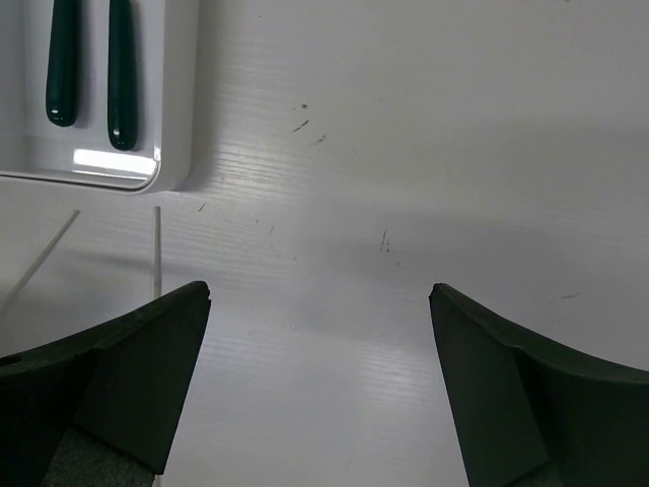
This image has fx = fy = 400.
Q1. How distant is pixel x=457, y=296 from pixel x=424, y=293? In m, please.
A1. 0.127

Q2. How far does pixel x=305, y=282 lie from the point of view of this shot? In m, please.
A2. 0.253

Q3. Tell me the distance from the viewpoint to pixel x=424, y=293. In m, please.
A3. 0.250

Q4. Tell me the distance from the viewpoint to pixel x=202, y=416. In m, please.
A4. 0.275

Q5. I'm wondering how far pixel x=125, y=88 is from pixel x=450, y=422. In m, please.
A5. 0.290

